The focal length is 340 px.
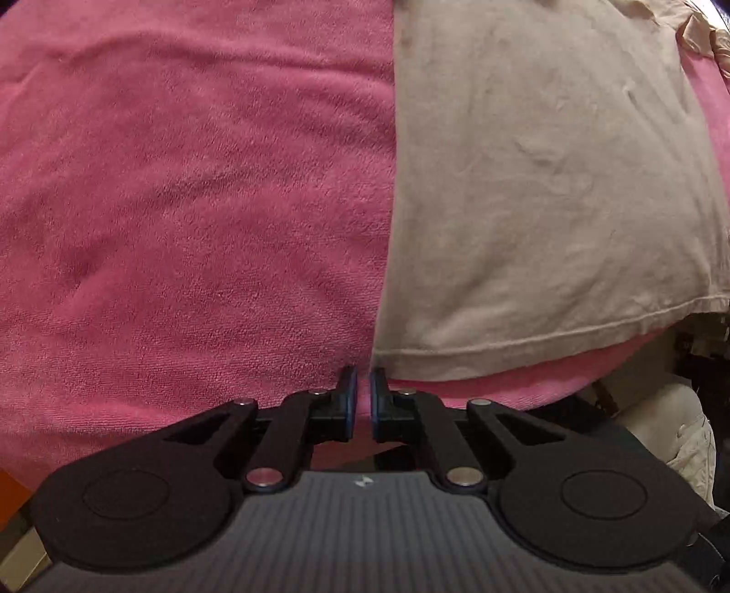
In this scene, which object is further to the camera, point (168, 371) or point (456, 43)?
point (456, 43)

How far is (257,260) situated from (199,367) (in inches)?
2.23

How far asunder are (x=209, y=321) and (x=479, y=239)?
0.137 metres

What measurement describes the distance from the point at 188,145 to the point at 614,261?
0.261 meters

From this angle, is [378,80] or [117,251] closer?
[117,251]

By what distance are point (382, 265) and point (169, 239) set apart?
0.103 m

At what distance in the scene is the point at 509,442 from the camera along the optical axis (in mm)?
69

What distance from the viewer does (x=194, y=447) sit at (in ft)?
0.210

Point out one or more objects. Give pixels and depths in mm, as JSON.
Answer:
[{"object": "pink towel", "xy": [191, 205], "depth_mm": 143}, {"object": "beige T-shirt", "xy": [539, 192], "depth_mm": 173}]

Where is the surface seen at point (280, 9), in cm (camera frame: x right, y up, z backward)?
(-5.6, 18.8, -15.8)

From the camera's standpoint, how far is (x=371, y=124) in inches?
6.38

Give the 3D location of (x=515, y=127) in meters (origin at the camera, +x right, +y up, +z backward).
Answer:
(0.090, 0.102, -0.173)

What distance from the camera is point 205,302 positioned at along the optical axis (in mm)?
144

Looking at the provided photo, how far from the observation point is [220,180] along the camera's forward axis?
0.146 m

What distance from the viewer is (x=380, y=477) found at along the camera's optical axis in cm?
6.0

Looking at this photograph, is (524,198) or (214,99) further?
(524,198)

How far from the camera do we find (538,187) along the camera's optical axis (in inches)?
6.83

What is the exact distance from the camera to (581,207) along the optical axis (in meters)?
0.178
